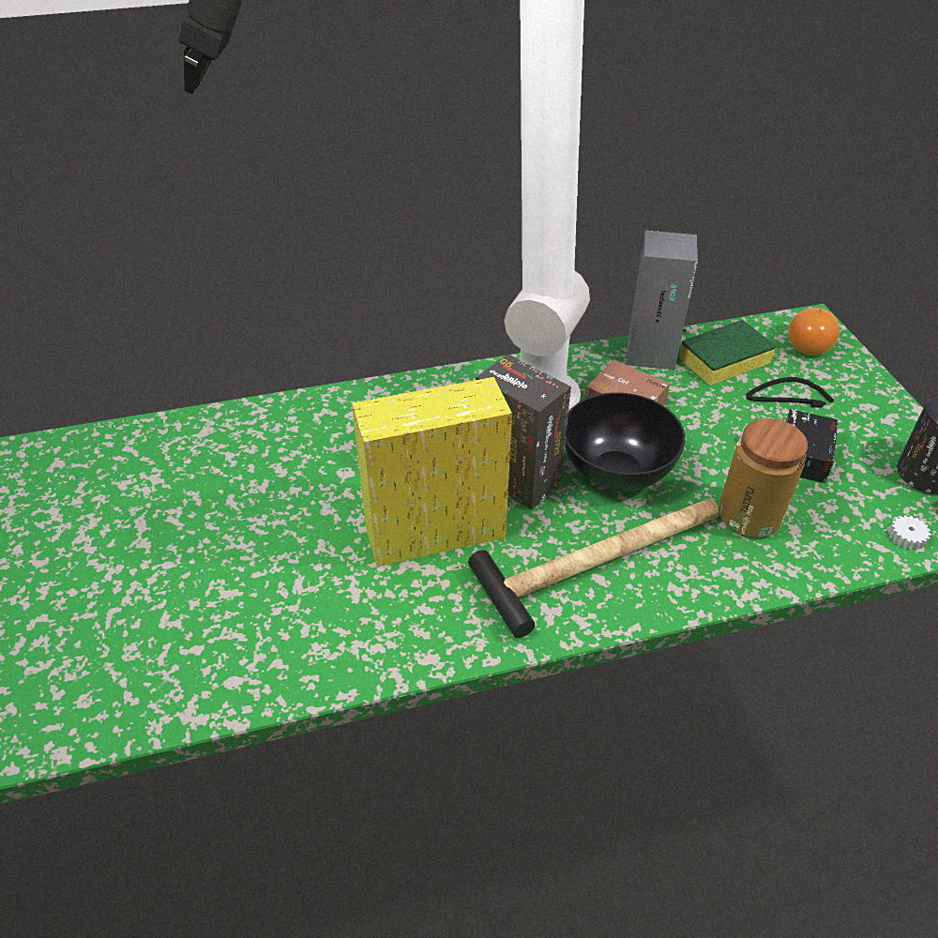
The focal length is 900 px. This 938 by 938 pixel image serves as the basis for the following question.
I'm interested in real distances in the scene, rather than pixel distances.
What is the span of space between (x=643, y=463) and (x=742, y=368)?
0.828 feet

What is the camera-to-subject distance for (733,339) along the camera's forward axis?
1.313m

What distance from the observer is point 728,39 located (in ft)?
14.612

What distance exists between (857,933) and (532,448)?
110.3 centimetres

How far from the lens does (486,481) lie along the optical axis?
1003 mm

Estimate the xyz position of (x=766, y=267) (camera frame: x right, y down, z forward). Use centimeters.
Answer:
(98.5, -66.5, 298.8)

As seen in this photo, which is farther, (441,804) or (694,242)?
(441,804)

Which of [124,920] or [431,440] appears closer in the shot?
[431,440]

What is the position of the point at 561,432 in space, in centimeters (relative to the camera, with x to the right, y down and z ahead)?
(11.0, -4.3, 107.3)

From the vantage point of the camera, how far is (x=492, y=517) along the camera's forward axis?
3.439 ft

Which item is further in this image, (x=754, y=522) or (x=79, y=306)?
(x=79, y=306)

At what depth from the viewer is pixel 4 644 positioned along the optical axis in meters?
0.971

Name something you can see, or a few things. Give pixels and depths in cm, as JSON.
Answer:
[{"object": "sponge", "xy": [726, 352], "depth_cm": 129.1}, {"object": "gear", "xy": [909, 533], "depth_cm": 107.3}]

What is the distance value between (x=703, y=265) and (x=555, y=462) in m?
2.114

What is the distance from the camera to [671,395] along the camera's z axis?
127.2 cm

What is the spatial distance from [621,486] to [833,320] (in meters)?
0.465

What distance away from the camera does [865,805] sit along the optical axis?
5.520 ft

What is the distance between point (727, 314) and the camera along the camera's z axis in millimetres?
2797
